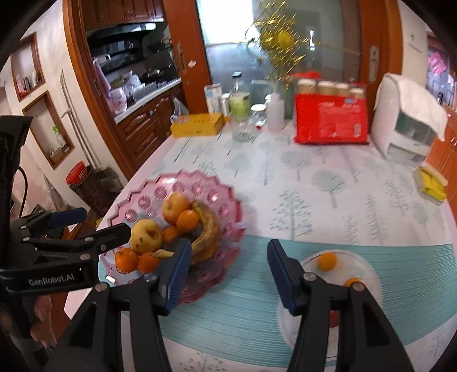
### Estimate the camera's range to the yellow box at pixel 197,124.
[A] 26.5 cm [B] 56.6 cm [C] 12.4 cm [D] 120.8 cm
[B]

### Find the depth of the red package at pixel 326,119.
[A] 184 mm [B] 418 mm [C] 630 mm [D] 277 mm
[B]

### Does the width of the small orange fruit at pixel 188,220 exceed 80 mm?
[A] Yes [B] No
[B]

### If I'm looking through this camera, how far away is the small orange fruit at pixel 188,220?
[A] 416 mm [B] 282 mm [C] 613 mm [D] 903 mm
[B]

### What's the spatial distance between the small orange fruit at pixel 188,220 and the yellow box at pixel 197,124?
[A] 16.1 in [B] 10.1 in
[A]

